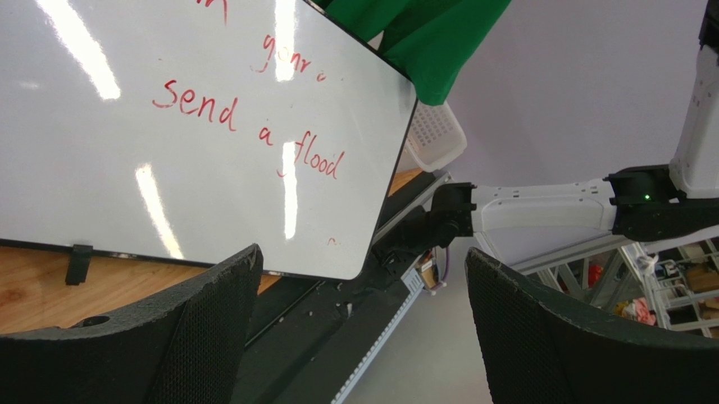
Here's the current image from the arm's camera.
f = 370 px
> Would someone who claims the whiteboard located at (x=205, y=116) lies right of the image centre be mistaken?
yes
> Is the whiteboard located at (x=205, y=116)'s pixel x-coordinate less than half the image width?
yes
